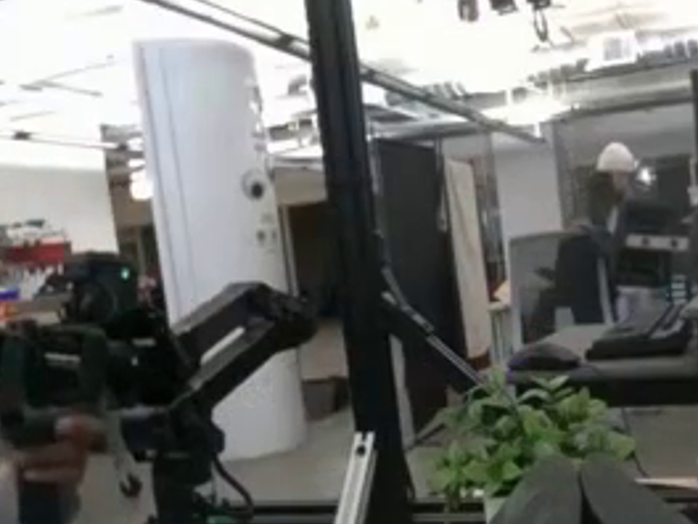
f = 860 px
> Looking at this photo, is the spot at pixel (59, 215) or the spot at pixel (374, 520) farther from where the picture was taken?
the spot at pixel (59, 215)
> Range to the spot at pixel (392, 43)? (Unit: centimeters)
about 471 cm
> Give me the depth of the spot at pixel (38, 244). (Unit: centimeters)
about 502 cm
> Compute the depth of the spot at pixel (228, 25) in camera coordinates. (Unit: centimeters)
about 450 cm
